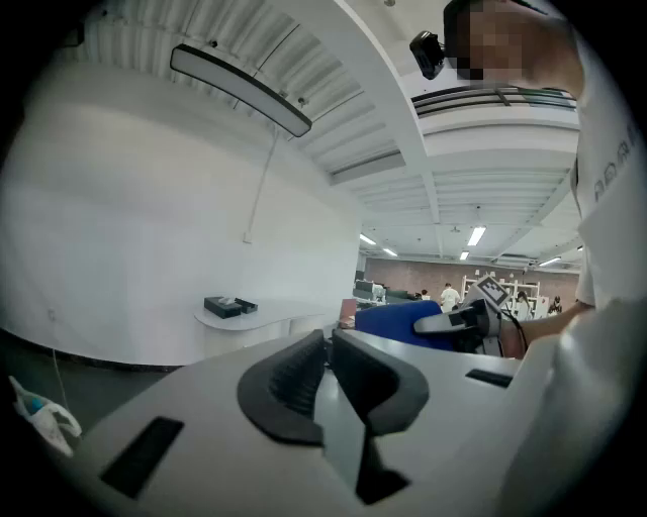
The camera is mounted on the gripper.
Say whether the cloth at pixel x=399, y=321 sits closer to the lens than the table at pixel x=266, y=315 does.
yes
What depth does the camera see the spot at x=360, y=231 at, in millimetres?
Relative to the camera, the spot at x=360, y=231 sits at a depth of 2774 millimetres.
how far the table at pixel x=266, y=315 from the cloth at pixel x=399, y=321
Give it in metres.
As the crow flies, the table at pixel x=266, y=315 to the cloth at pixel x=399, y=321 is 1.053 metres.
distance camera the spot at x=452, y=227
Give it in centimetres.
The spot at x=452, y=227 appears at a camera distance of 235.2 centimetres.
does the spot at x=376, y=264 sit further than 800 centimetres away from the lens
no
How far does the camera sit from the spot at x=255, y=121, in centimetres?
The spot at x=255, y=121 appears at a camera distance of 121.4 centimetres.
